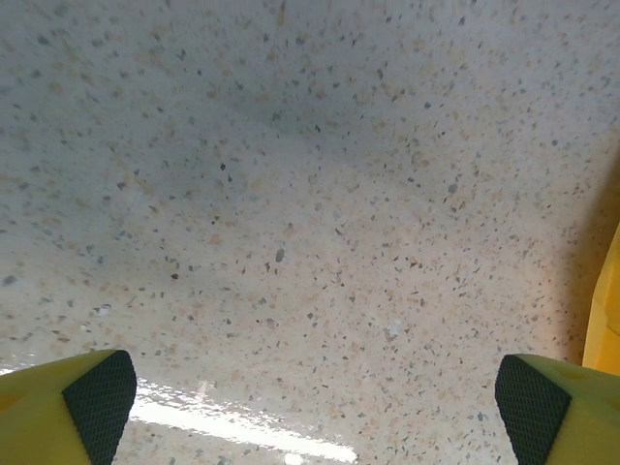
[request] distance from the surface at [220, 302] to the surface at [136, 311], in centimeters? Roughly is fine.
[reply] Roughly 3 cm in a straight line.
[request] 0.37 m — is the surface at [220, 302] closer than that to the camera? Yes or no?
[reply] yes
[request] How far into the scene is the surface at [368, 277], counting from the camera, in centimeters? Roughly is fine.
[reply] Roughly 17 cm from the viewpoint.
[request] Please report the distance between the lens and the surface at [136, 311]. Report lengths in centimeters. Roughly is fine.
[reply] It's 14 cm away.
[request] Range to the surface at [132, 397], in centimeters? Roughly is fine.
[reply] About 9 cm from the camera.
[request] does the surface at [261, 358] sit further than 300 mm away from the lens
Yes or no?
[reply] no
